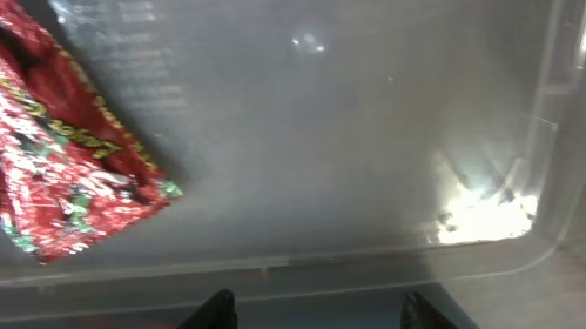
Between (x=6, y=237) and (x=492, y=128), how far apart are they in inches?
7.06

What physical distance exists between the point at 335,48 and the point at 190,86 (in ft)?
0.155

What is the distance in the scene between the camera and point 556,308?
0.546ft

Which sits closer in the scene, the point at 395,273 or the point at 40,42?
the point at 40,42

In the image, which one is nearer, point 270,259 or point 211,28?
point 211,28

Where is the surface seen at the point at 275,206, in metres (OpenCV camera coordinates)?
(-0.006, 0.015, 0.142)

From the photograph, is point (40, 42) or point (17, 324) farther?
point (17, 324)

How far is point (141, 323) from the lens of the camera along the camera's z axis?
163mm

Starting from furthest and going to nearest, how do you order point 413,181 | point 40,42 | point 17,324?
point 17,324 → point 413,181 → point 40,42

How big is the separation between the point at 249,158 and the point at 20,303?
0.367ft

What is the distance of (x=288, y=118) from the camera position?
0.128 m

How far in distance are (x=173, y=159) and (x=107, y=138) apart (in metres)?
0.021

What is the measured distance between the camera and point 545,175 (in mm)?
137

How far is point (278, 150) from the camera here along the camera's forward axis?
0.133 metres

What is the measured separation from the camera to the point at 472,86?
0.407ft

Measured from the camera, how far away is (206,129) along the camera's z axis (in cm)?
13.0

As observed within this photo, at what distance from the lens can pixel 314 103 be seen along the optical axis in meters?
0.127

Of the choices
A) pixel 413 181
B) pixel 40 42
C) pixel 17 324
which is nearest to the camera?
pixel 40 42

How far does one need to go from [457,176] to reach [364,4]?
0.070 m

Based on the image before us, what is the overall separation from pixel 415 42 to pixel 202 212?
3.71 inches

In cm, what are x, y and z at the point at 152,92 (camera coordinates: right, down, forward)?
(-4.5, -2.3, 12.5)

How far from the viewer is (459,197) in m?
0.142

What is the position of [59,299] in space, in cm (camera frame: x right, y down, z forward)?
(-9.3, 5.4, 15.7)
